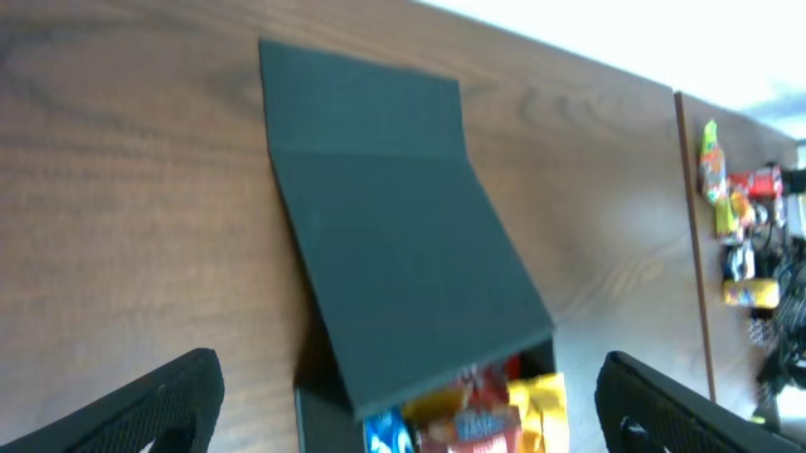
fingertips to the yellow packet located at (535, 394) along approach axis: 6.3 in
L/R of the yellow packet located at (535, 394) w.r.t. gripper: right
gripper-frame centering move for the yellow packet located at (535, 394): right 4.0 in and down 7.4 in
